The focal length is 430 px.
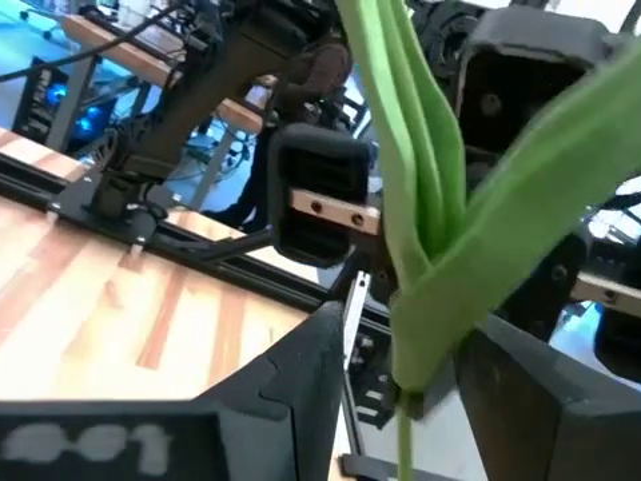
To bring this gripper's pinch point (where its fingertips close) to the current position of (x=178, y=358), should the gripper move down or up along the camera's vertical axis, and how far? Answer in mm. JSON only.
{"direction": "down", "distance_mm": 112}

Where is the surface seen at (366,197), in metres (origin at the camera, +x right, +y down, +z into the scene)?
(0.020, -0.019, 0.188)

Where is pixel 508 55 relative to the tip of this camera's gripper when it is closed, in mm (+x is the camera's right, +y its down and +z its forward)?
(44, -84, 36)

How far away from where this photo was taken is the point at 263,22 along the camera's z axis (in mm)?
414

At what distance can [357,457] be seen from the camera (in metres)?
0.483

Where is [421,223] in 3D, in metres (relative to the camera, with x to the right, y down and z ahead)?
(0.021, -0.003, 0.088)

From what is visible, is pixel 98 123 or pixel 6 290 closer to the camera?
pixel 6 290

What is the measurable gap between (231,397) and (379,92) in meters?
0.055

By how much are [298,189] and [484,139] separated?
0.081 m

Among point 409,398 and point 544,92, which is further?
point 544,92

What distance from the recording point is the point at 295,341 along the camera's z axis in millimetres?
81

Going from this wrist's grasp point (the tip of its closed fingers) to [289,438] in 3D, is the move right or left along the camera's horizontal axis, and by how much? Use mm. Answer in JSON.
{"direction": "left", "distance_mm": 24}

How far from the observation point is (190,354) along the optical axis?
510mm

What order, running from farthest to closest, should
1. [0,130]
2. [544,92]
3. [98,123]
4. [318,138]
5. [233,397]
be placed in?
[98,123], [0,130], [318,138], [544,92], [233,397]

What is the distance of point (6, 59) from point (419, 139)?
12.377 ft

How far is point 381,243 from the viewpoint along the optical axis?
0.560 feet

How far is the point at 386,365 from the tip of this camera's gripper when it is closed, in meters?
0.707

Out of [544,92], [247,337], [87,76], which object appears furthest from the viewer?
[87,76]

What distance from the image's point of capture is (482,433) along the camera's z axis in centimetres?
8.2

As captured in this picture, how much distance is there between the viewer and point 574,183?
6.5 centimetres

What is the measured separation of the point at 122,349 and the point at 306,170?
0.374 m

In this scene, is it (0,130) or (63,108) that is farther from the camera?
(63,108)

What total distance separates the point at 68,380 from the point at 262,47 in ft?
1.186

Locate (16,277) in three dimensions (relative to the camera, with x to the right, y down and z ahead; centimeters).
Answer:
(-31.9, 3.9, 48.6)

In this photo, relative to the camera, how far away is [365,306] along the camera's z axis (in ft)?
2.573

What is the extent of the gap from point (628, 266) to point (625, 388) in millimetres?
116

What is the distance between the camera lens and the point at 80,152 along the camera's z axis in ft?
6.941
